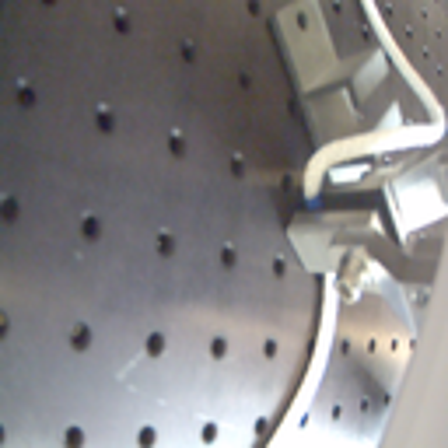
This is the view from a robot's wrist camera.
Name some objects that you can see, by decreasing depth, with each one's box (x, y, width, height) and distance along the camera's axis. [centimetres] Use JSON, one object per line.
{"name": "silver metal bracket", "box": [273, 0, 129, 182], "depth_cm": 15.8}
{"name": "white cable", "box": [266, 273, 74, 175], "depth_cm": 14.8}

